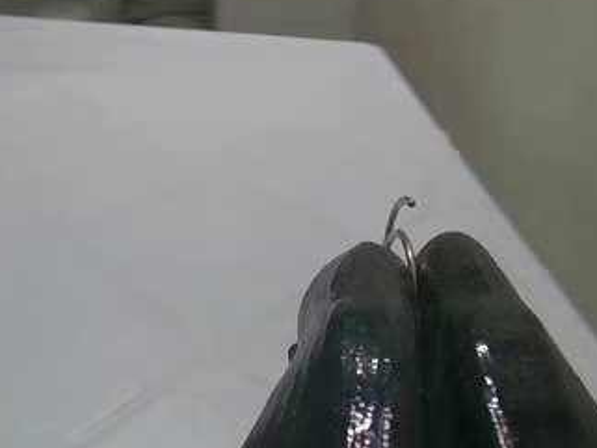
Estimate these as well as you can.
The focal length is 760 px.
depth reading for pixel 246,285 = 33.7 cm.
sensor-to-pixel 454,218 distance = 42.0 cm.
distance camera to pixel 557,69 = 86.5 cm.
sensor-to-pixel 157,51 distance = 81.9 cm.
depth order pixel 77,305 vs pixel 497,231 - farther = Pixel 497,231.
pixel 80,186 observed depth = 41.6 cm.
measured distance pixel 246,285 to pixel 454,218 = 14.2 cm.
